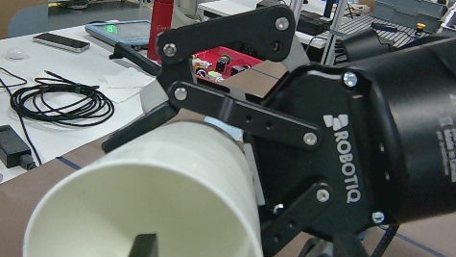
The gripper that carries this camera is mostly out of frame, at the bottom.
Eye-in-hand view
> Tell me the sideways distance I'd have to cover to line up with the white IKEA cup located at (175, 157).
My estimate is 1.0 inches to the left.
